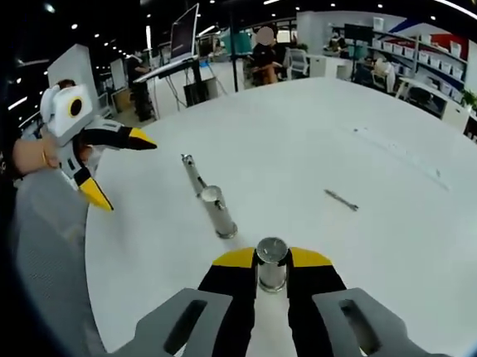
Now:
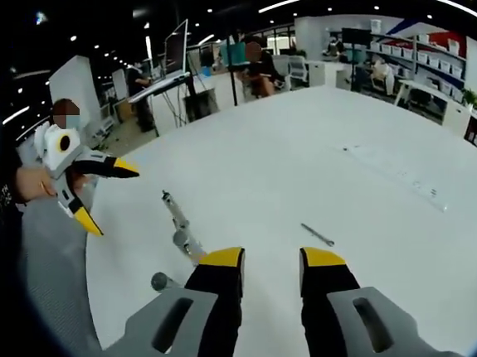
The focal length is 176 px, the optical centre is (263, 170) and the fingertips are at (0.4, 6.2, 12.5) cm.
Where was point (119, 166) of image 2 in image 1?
[135, 136]
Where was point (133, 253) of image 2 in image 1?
[141, 227]
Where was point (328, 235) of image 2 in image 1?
[350, 200]
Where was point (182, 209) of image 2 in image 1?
[200, 175]
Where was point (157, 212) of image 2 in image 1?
[168, 184]
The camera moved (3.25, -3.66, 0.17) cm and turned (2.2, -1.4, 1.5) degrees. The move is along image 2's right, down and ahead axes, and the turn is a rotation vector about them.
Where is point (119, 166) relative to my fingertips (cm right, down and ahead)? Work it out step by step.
In image 1: (135, 136)
Lens distortion: too large to triangulate
Estimated depth ~ 19.8 cm
Right of the camera ~ -21.6 cm
Down from the camera ~ -0.7 cm
Offset = (right, down, depth) - fingertips = (-21.6, -0.7, 19.8) - (0.4, 6.2, 12.5) = (-22.0, -6.9, 7.3) cm
Is that point where the fingertips would close? no
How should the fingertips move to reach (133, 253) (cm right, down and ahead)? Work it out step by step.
In image 1: (141, 227)
Lens distortion: too large to triangulate
Estimated depth ~ 19.3 cm
Right of the camera ~ -19.8 cm
Down from the camera ~ 12.6 cm
Offset = (right, down, depth) - fingertips = (-19.8, 12.6, 19.3) - (0.4, 6.2, 12.5) = (-20.2, 6.4, 6.8) cm
Is that point where the fingertips would close? no
